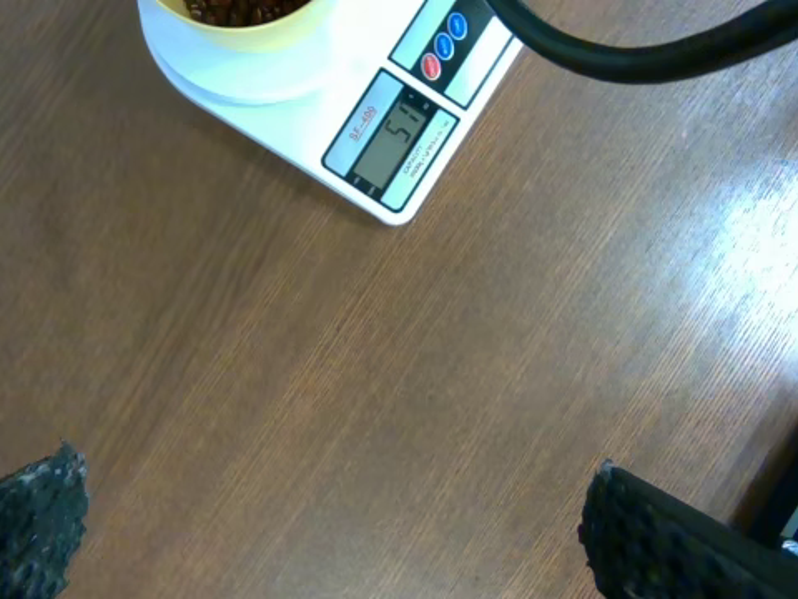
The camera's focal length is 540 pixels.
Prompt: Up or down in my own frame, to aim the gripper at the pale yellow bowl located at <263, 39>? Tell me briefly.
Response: Move up.

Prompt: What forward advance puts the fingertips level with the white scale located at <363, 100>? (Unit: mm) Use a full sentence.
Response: The along-axis distance from the fingertips to the white scale located at <363, 100> works out to 262 millimeters.

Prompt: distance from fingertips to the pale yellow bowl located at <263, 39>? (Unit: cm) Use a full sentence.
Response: The separation between the fingertips and the pale yellow bowl located at <263, 39> measures 25.3 centimeters.

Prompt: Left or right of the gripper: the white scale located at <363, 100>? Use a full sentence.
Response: To bring the tool in line with the white scale located at <363, 100>, nudge it right.

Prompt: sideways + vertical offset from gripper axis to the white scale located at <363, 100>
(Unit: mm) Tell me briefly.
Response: Move 12 millimeters right and 38 millimeters up.

